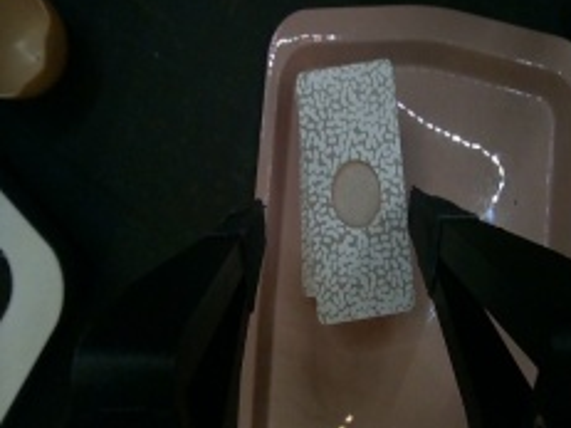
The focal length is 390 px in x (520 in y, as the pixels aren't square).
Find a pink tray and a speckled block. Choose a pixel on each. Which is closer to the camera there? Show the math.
Pink tray: pixel (530, 174), depth ≈ 19.2 cm
Speckled block: pixel (352, 162), depth ≈ 15.7 cm
Comparison: 15.7 < 19.2
Answer: speckled block
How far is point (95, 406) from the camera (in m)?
0.070
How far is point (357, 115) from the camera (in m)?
0.158
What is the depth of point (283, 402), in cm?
19.4
